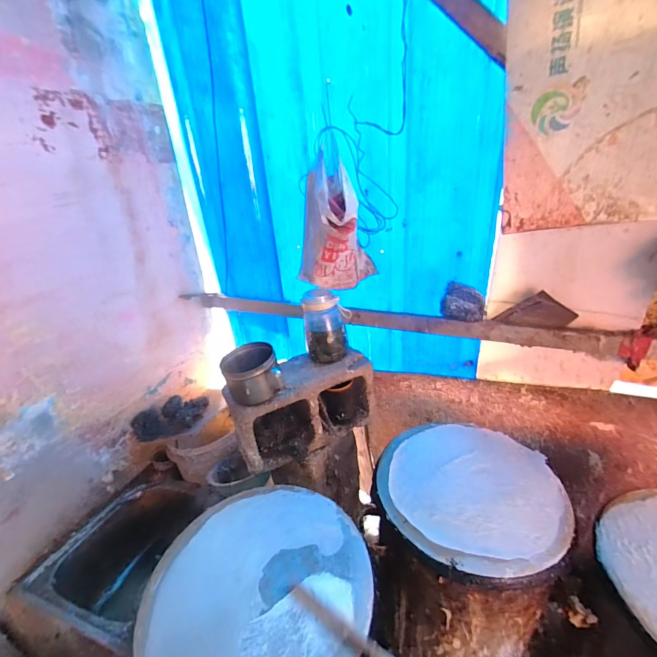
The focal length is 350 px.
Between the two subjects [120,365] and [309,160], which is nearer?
[309,160]

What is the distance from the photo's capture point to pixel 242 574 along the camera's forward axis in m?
0.58

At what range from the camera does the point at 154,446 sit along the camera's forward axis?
115.2 cm

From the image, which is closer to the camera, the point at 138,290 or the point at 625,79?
the point at 625,79

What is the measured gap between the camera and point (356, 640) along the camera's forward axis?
493mm

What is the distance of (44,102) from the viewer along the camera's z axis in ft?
2.57

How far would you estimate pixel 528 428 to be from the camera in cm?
99.9

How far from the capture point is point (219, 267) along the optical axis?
1226mm

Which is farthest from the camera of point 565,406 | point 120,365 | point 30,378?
point 120,365

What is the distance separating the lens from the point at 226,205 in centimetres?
107.1

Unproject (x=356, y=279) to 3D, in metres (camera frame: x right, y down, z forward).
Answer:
(0.078, -0.138, 0.974)

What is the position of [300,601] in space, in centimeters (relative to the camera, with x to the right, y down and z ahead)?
(-4.3, 42.7, 54.1)

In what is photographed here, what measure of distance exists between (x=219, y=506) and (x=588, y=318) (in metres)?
0.94

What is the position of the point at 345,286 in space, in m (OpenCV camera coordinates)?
(0.047, -0.119, 0.975)

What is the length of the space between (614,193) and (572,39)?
0.937 ft

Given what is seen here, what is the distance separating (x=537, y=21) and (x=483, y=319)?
1.952ft

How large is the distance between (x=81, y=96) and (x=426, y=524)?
124.9cm

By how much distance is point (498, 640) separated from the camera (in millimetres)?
675

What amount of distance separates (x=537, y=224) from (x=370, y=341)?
1.817 ft

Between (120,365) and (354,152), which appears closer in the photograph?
(354,152)

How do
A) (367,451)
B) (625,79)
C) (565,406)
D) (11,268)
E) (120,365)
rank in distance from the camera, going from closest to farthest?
(625,79)
(11,268)
(565,406)
(120,365)
(367,451)

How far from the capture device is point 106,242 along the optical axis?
938 mm

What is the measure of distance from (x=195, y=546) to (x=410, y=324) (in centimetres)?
71.8
